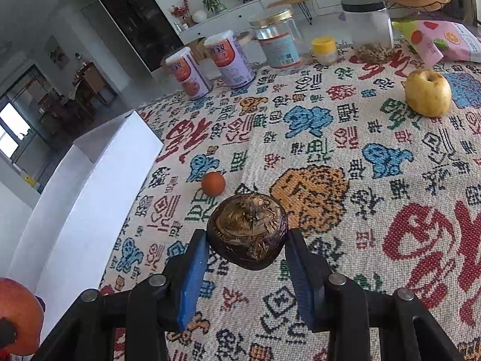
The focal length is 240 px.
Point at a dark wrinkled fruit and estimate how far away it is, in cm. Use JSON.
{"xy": [247, 228], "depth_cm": 10.5}
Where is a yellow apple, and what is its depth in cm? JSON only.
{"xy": [427, 87], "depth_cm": 20.3}
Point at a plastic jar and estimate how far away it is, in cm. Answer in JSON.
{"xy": [367, 18], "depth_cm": 29.5}
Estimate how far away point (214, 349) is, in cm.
16.9
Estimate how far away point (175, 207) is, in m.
0.324
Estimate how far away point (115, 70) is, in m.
3.636
